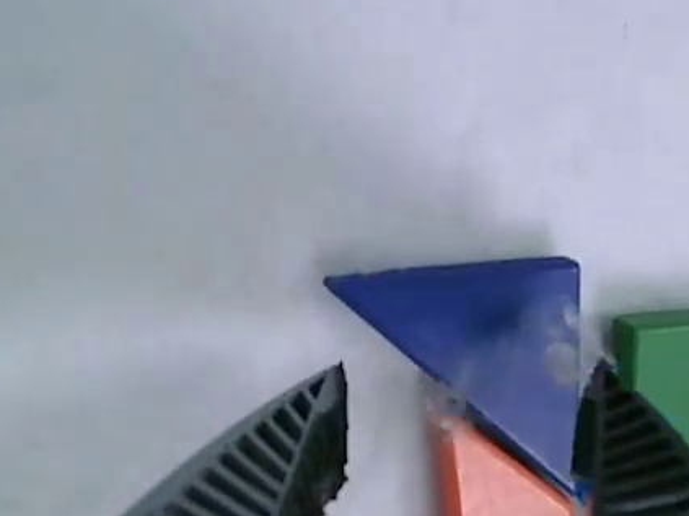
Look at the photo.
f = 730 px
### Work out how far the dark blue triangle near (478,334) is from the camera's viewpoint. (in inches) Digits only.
5

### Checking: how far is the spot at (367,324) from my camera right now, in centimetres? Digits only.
14

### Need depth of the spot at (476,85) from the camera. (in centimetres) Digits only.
14

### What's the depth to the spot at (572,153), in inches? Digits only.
6

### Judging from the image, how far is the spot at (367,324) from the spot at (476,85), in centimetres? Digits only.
5

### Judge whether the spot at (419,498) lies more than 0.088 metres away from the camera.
yes

